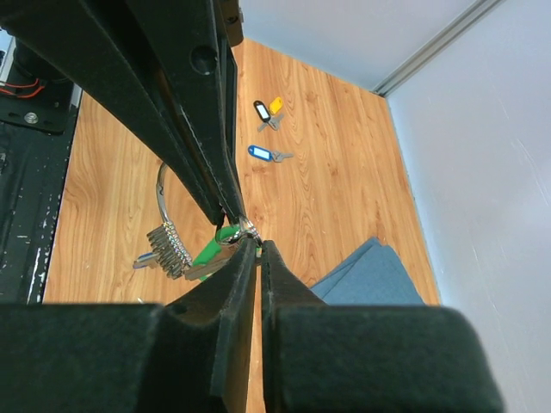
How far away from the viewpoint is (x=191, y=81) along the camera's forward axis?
0.345 ft

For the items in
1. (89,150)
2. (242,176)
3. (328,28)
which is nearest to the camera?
(89,150)

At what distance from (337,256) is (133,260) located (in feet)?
1.140

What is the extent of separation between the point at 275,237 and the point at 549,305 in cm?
49.0

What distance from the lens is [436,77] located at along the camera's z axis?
0.833m

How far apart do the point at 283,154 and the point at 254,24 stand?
33.8 cm

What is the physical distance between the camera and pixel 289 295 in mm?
85

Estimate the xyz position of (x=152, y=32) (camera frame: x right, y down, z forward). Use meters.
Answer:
(-0.032, -0.046, 0.089)

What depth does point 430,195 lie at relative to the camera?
799 millimetres

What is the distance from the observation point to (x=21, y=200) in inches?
14.97

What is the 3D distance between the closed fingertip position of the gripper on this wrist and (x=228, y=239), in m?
0.014

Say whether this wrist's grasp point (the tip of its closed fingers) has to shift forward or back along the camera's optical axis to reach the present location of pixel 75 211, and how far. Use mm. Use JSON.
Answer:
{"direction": "forward", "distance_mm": 257}

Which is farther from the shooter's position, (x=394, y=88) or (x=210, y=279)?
(x=394, y=88)

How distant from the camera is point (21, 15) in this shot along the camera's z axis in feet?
0.256

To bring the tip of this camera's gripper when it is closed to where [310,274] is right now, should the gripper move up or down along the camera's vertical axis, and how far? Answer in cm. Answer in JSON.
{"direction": "down", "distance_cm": 9.7}

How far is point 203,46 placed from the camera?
9.9cm

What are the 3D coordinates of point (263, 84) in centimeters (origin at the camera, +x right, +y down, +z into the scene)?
(-2.0, -24.4, 68.4)

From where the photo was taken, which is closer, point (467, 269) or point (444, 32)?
point (467, 269)

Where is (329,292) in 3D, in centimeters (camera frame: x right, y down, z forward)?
(9.1, 14.2, 54.2)

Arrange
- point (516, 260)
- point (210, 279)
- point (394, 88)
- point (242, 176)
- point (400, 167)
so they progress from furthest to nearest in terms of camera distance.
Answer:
point (394, 88) → point (400, 167) → point (516, 260) → point (242, 176) → point (210, 279)

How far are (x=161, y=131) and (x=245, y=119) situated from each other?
20.45 inches

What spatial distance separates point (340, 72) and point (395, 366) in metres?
0.962

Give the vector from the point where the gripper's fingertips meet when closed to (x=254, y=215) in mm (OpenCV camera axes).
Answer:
(-24, -1, 395)

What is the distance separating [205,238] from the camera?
0.483 metres

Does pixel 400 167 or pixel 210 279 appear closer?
pixel 210 279

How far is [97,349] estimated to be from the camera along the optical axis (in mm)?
31

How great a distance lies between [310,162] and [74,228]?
1.398ft
